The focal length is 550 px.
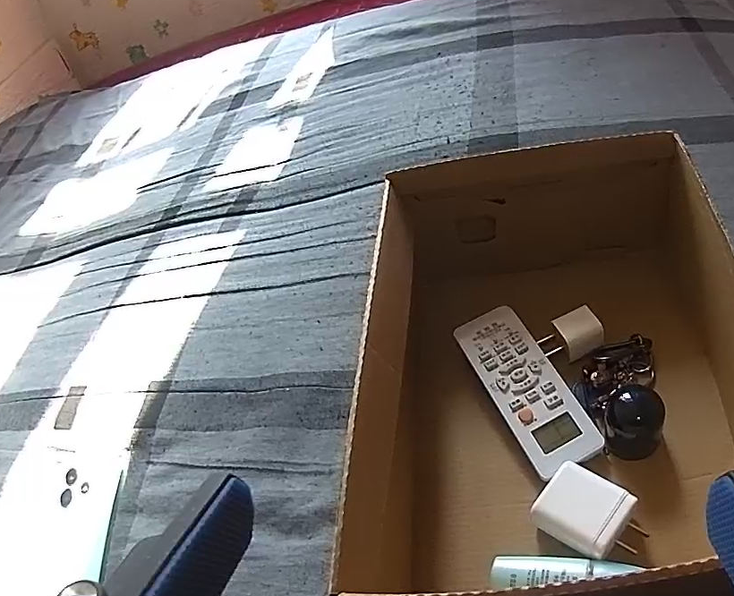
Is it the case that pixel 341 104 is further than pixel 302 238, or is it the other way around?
pixel 341 104

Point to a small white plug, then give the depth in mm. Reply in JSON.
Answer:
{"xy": [576, 331], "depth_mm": 355}

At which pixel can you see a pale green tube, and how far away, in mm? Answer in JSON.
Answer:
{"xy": [557, 568], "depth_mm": 261}

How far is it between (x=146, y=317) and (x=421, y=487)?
368 mm

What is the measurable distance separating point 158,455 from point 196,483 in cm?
5.6

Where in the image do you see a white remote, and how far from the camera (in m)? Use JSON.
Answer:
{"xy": [527, 392], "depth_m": 0.345}

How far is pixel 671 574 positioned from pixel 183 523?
0.587ft

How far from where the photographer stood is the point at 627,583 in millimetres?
176

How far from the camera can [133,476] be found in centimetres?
42.7

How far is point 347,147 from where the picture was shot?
2.216 feet

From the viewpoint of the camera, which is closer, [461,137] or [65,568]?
[65,568]

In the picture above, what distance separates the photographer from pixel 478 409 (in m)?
0.37

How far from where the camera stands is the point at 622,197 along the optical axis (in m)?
0.38

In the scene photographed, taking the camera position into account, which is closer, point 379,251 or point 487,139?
point 379,251

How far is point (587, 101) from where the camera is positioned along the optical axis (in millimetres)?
591

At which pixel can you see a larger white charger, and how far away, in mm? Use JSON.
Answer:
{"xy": [583, 508], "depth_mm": 274}

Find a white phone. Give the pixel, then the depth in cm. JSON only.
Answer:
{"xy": [72, 506], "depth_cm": 41.8}

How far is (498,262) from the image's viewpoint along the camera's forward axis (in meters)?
0.44

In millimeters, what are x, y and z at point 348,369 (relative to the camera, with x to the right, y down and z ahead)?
(-15, 56, 436)

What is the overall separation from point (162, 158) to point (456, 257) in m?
0.59

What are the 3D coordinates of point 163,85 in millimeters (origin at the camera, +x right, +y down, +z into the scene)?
(-443, -440, 1048)

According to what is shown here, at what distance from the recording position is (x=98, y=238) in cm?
73.4
